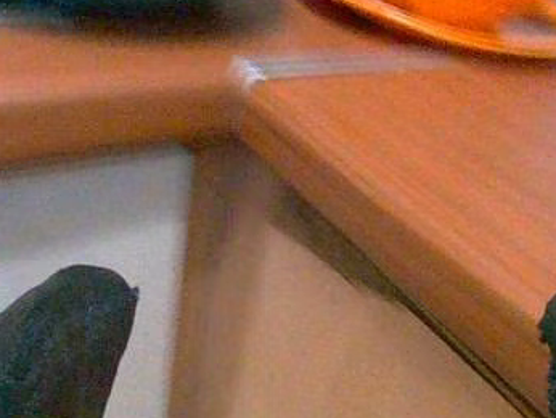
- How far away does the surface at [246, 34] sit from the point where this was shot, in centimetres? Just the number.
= 34.5
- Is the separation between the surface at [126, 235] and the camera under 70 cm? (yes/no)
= yes
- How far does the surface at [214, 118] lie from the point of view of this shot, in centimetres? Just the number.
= 29.4
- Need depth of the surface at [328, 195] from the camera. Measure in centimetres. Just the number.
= 26.2
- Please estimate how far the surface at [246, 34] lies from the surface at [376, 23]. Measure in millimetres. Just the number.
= 94
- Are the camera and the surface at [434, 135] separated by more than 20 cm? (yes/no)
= yes
